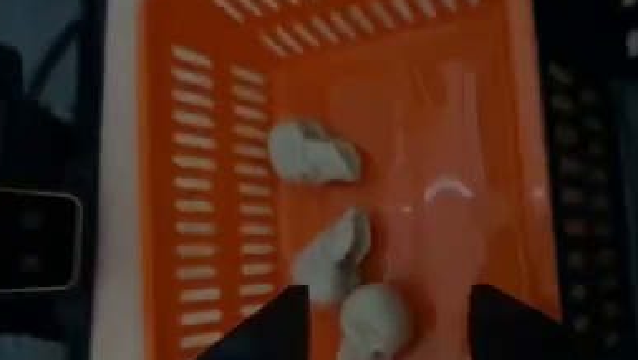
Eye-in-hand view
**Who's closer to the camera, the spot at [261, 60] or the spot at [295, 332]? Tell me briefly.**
It's the spot at [295, 332].

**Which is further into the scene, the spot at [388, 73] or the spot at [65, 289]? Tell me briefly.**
The spot at [65, 289] is further away.

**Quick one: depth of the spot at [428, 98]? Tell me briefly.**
It's 18 cm away.

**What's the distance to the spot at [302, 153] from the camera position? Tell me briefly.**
Estimated at 18 cm.

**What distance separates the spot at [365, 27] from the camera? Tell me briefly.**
18 cm.

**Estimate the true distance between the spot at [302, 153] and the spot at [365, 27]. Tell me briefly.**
About 5 cm, straight-line.

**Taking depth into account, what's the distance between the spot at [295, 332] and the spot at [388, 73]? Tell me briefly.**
I get 12 cm.

